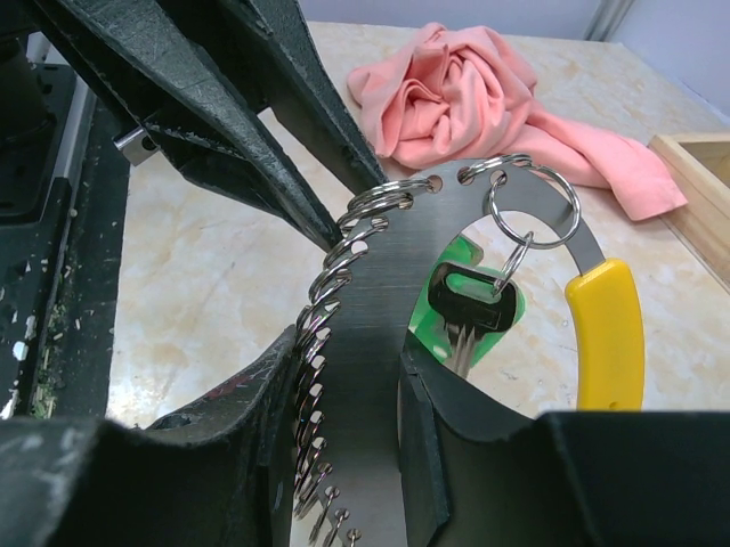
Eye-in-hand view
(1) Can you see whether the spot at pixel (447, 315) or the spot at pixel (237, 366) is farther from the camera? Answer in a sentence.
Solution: Of the spot at pixel (447, 315) and the spot at pixel (237, 366), the one with the larger depth is the spot at pixel (237, 366).
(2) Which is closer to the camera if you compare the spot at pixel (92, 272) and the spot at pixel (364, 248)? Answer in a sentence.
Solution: Of the spot at pixel (364, 248) and the spot at pixel (92, 272), the one nearer the lens is the spot at pixel (364, 248).
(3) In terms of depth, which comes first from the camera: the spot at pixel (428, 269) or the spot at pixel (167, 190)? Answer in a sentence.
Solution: Of the spot at pixel (428, 269) and the spot at pixel (167, 190), the shallower in depth is the spot at pixel (428, 269).
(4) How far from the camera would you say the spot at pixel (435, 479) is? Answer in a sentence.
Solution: The spot at pixel (435, 479) appears at a camera distance of 78 mm.
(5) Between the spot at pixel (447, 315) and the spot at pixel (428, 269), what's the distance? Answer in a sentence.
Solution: The distance separating the spot at pixel (447, 315) and the spot at pixel (428, 269) is roughly 32 mm.
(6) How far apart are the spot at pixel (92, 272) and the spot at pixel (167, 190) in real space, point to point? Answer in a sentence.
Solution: In the real scene, the spot at pixel (92, 272) and the spot at pixel (167, 190) are separated by 80 mm, point to point.
